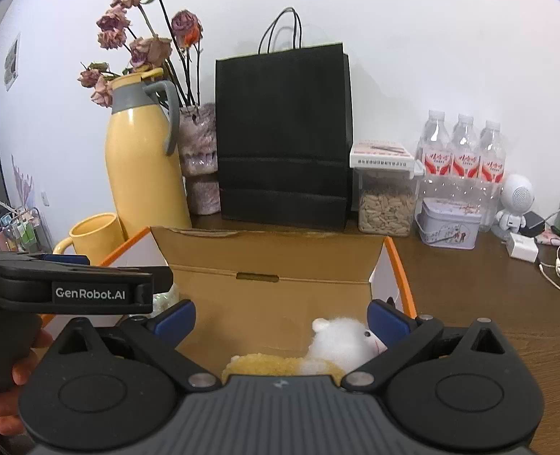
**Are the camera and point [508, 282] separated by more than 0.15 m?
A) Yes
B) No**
A)

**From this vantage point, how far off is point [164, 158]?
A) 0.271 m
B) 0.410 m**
B)

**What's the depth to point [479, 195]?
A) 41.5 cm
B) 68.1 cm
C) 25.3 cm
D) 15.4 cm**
A)

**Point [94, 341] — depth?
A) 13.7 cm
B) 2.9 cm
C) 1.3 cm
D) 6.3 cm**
D)

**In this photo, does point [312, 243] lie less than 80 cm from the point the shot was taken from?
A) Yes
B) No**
A)

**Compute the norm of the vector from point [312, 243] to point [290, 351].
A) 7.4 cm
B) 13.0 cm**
B)

